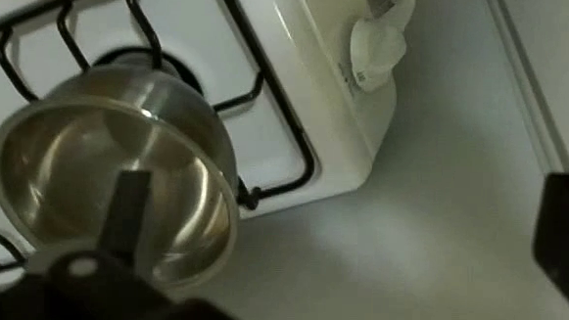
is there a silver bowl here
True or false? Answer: True.
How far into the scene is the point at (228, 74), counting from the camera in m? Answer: About 0.549 metres.
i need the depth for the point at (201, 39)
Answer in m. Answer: About 0.531 metres.
